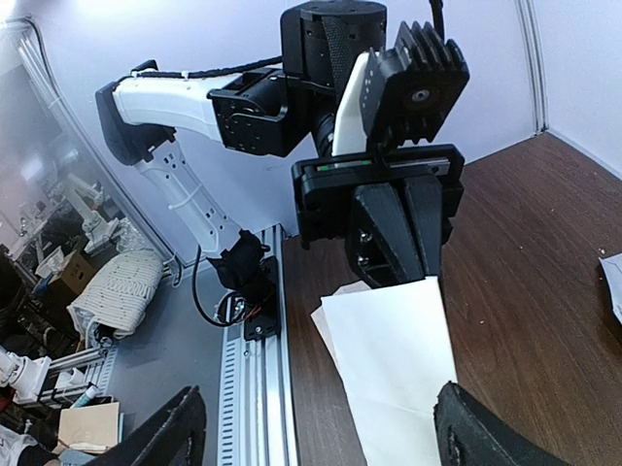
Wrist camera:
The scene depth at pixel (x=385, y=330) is 0.149 metres.
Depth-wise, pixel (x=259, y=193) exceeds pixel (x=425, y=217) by 0.582 metres.
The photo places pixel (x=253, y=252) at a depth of 0.536 metres.
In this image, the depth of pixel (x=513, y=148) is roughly 0.648 metres.
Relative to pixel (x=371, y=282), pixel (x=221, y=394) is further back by 0.293 metres.
